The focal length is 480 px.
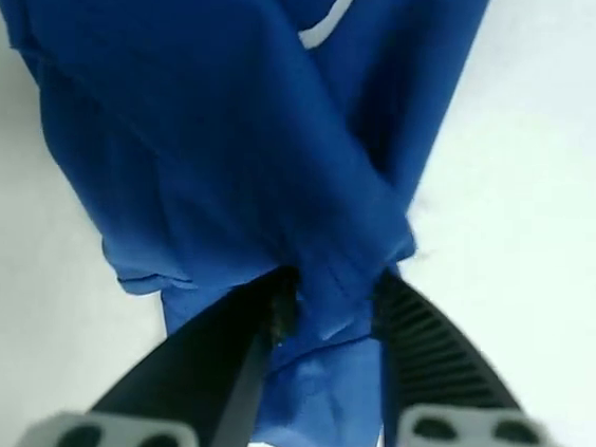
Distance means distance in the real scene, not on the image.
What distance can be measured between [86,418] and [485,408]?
6.5 cm

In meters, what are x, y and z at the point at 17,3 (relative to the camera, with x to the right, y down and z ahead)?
(-0.075, -0.059, 0.127)

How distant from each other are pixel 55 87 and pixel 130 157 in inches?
1.11

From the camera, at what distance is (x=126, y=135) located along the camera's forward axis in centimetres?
14.4

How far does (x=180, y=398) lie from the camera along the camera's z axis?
8.6cm

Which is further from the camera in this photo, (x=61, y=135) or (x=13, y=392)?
(x=13, y=392)

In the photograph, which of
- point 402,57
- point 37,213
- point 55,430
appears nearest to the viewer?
point 55,430

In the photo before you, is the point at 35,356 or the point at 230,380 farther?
the point at 35,356

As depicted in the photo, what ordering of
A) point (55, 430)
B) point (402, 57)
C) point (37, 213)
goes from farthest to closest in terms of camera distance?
1. point (37, 213)
2. point (402, 57)
3. point (55, 430)

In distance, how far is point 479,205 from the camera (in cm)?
17.2

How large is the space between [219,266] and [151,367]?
6.2 cm

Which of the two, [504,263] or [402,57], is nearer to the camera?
[402,57]

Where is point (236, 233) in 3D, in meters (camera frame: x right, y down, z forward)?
(-0.019, 0.003, 0.151)

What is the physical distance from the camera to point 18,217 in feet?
0.541

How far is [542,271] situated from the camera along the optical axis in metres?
0.183

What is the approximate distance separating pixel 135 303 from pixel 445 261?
0.116 m

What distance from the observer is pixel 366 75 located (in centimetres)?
14.2

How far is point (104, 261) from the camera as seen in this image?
0.568 feet

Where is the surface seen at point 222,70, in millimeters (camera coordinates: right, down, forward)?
(-21, -42, 132)

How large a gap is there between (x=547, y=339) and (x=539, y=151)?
0.080 metres

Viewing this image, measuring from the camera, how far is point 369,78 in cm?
14.2

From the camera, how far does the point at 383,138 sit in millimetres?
146
